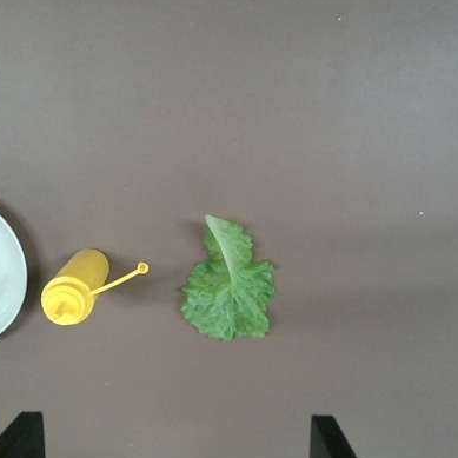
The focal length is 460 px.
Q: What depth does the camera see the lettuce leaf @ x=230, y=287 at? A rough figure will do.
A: 55 centimeters
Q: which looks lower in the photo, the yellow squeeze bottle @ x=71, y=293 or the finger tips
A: the finger tips
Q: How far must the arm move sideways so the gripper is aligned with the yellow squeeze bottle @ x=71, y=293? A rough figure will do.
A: 11 centimeters to the left
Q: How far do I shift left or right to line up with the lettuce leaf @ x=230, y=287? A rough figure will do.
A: 4 centimeters to the right
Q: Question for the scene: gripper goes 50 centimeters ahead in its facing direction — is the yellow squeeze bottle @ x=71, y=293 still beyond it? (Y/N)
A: N
